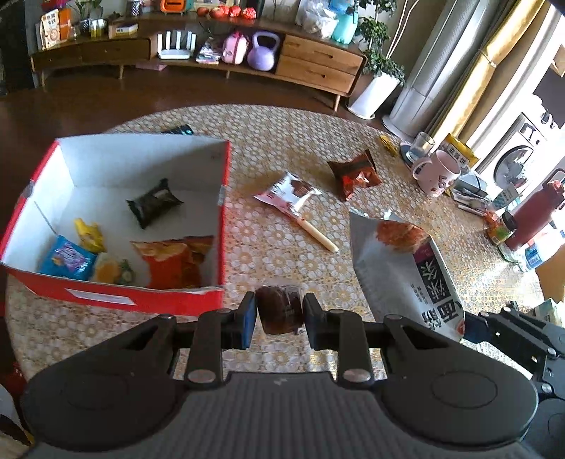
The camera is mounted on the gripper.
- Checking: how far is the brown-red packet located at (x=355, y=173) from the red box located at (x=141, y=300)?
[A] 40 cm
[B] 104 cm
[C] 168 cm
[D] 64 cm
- A
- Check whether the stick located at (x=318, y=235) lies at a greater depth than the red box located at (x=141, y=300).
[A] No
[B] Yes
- B
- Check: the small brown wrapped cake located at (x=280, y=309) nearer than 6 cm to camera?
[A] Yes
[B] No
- B
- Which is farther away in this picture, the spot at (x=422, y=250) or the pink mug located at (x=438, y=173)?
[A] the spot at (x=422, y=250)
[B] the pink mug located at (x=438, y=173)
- B
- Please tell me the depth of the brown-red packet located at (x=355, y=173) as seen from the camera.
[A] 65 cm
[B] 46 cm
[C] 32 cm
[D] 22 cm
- B
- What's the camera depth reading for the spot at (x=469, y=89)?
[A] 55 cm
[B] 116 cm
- B
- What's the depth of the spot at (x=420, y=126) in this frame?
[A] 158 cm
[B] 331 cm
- A
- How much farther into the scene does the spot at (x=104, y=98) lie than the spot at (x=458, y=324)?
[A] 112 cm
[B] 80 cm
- A
